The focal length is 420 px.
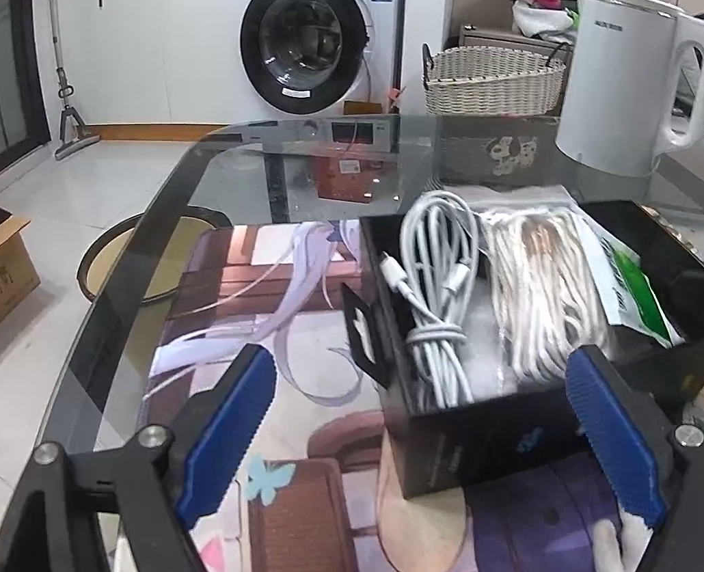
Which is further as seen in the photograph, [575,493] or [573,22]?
[573,22]

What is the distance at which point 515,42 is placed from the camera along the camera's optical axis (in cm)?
123.0

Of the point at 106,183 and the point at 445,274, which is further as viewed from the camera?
the point at 106,183

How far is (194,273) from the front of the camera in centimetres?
29.8

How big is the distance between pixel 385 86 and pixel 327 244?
1.143m

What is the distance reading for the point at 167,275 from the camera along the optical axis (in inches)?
11.88

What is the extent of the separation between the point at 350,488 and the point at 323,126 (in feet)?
1.600

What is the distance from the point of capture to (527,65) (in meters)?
1.184

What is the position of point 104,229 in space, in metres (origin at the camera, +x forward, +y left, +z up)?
(1.214, 0.833, 0.157)

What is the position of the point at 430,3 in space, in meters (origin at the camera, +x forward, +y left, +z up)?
(1.081, -0.219, 0.879)

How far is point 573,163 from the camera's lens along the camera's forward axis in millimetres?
442

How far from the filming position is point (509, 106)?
985 mm

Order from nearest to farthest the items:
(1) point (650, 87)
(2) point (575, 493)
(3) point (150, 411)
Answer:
(2) point (575, 493) → (3) point (150, 411) → (1) point (650, 87)

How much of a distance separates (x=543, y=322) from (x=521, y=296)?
0.051 ft

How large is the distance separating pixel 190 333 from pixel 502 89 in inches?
39.59

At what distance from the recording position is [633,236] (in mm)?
219

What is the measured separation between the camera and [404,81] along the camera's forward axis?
4.151 feet

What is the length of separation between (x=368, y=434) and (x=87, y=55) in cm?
221.5

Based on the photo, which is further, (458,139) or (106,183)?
(106,183)

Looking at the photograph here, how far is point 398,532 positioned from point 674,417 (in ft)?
0.525

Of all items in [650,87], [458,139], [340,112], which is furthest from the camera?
[340,112]

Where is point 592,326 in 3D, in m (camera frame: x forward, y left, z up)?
(0.166, -0.107, -0.021)

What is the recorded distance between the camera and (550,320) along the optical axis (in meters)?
0.167
